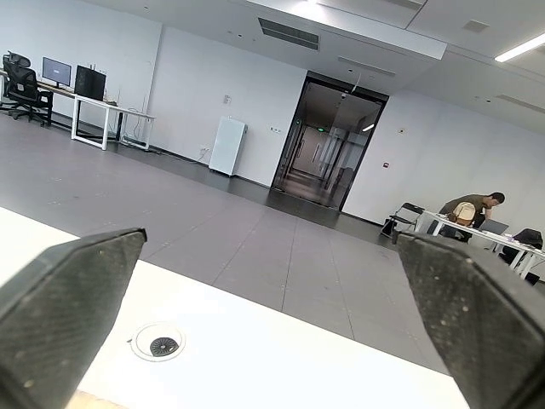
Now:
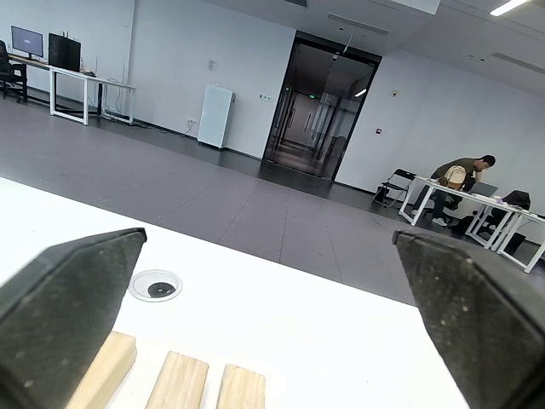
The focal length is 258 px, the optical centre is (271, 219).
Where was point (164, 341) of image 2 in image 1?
out of view
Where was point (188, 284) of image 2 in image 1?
[191, 340]
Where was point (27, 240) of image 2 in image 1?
hidden
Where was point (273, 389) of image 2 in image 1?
out of view
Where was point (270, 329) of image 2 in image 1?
[274, 396]
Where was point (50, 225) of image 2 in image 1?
hidden
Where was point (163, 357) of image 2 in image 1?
out of view
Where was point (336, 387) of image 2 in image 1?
out of view
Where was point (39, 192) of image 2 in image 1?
[53, 231]
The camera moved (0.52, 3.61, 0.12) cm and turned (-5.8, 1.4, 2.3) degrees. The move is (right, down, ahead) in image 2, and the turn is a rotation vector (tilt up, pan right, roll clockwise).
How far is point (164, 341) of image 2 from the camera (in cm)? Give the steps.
Same point in image 1: out of view, so can't triangulate
Depth ≈ 24.3 cm
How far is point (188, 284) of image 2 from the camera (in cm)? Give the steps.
Same point in image 1: (191, 340)
Lens distortion: small
With the camera's turn undone = (191, 340) rotated by (5.8, -1.4, -2.3) degrees = (192, 313)
Shift in y = 313 − 284 = 29 px
Pixels from centre = 313 − 219 = 94 px
Depth = (focal length × move down − pixels from centre × move ahead) / shift = (258 × 3.61 − 94 × 0.12) / 29 = (931.38 − 11.28) / 29 = 920.1 / 29 = 31.7 cm
